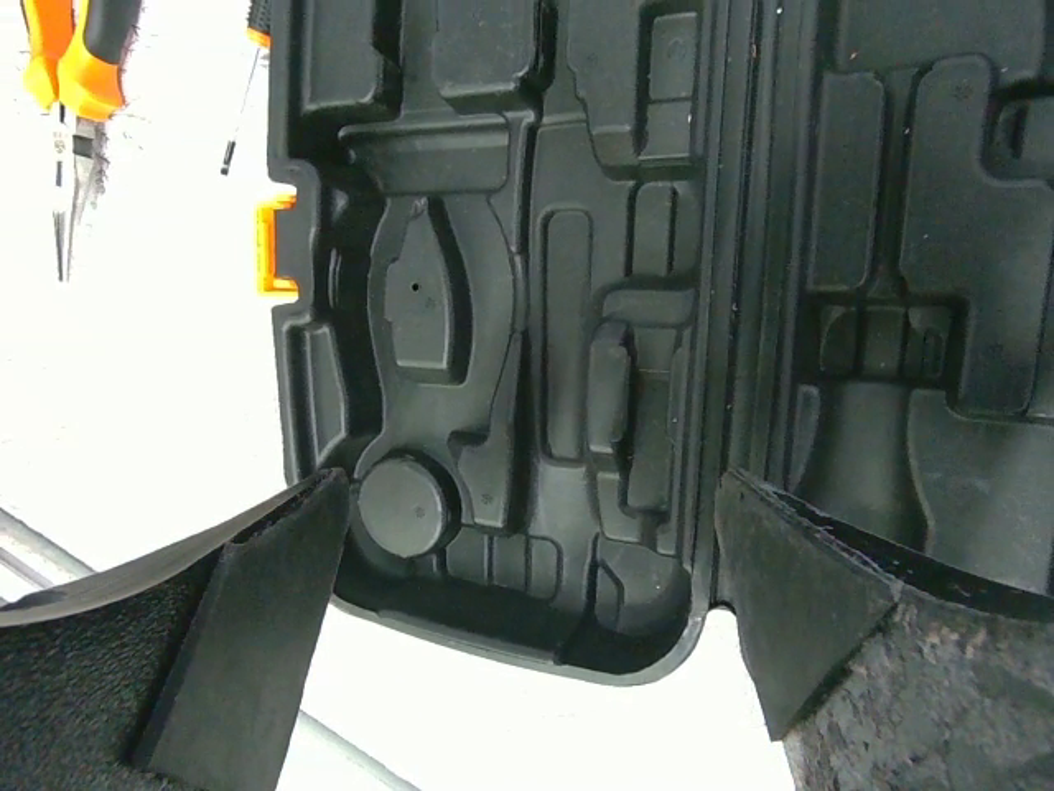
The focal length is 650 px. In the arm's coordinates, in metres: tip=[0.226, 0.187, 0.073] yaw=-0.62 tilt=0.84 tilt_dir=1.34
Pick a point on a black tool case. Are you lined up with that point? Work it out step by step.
Black tool case: pixel (616, 251)
Spot straight below the gripper: (586, 452)
Offset right in the picture ≈ 0.003 m
Offset up in the picture ≈ 0.059 m
Picture right, in the arm's axes = (cos(yaw), sin(yaw)) = (cos(-0.62), sin(-0.62)) = (0.814, -0.581)
Picture up, in the arm's axes = (-sin(yaw), cos(yaw)) = (0.581, 0.814)
Move = offset right × picture right + offset up × picture up = 0.003 × (0.814, -0.581) + 0.059 × (0.581, 0.814) = (0.037, 0.046) m
New position = tip + move = (0.226, 0.187) + (0.037, 0.046) = (0.263, 0.233) m
Distance to move = √(0.037² + 0.046²) = 0.059 m
Lined up (within 0.02 m)? 0.059 ≥ 0.02, so no
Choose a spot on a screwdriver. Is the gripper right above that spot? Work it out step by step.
Screwdriver: pixel (257, 32)
Spot straight below the gripper: (586, 452)
Offset right in the picture ≈ -0.131 m
Offset up in the picture ≈ 0.144 m
Picture right, in the arm's axes = (cos(yaw), sin(yaw)) = (cos(-0.62), sin(-0.62)) = (0.814, -0.581)
Picture up, in the arm's axes = (-sin(yaw), cos(yaw)) = (0.581, 0.814)
Move = offset right × picture right + offset up × picture up = -0.131 × (0.814, -0.581) + 0.144 × (0.581, 0.814) = (-0.023, 0.193) m
New position = tip + move = (0.226, 0.187) + (-0.023, 0.193) = (0.203, 0.380) m
Distance to move = √((-0.023)² + 0.193²) = 0.194 m
Lined up (within 0.02 m)? 0.194 ≥ 0.02, so no
